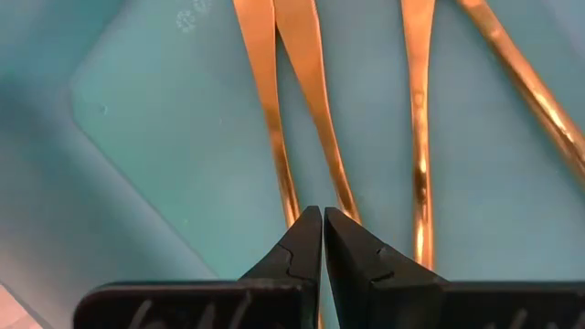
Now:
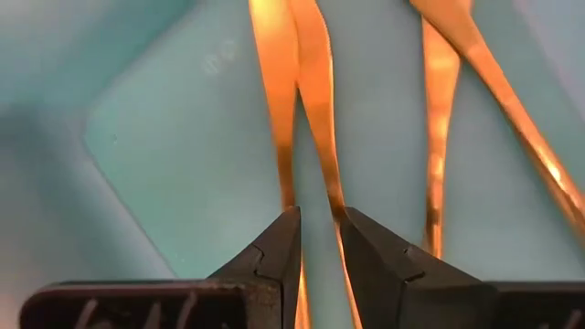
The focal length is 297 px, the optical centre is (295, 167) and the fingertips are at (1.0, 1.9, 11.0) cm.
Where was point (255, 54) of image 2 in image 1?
[230, 1]
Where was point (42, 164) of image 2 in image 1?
[37, 142]
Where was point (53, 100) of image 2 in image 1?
[35, 73]
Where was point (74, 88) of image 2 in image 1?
[53, 58]
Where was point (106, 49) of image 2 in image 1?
[78, 15]
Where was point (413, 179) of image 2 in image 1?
[400, 131]
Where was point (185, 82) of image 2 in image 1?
[162, 42]
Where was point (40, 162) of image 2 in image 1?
[35, 139]
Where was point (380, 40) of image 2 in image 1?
out of view
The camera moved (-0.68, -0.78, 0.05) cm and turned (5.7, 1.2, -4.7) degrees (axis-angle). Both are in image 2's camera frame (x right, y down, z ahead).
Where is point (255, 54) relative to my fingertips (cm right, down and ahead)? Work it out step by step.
Match in image 1: (230, 1)
Lens distortion: small
Without the rotation = (230, 1) rotated by (-5.7, -1.2, 4.7) degrees = (239, 33)
Parallax in y = 33 - 54 = -21 px
Pixels from centre = 33 - 167 = -134 px
Depth = (focal length * move down - pixels from centre * move ahead) / parallax = (297 * (-0.78) - (-134) * 0.05) / (-21) = (-231.66 - (-6.7)) / (-21) = -224.96 / (-21) = 10.7 cm
Right of the camera = (x - centre x) * depth / focal length = (255 - 295) * 10.7 / 297 = -1.4 cm
Down from the camera = (y - centre y) * depth / focal length = (54 - 167) * 10.7 / 297 = -4.1 cm
Offset = (right, down, depth) - fingertips = (-1.4, -4.1, 10.7) - (1.0, 1.9, 11.0) = (-2.4, -6.0, -0.3) cm
Between the fingers? no
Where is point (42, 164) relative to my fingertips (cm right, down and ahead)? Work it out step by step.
Match in image 1: (37, 142)
Lens distortion: small, but the shift is too small to rely on once the turn is undone
Depth ~ 12.5 cm
Right of the camera ~ -10.8 cm
Down from the camera ~ -0.1 cm
Offset = (right, down, depth) - fingertips = (-10.8, -0.1, 12.5) - (1.0, 1.9, 11.0) = (-11.8, -2.0, 1.5) cm
Between the fingers? no
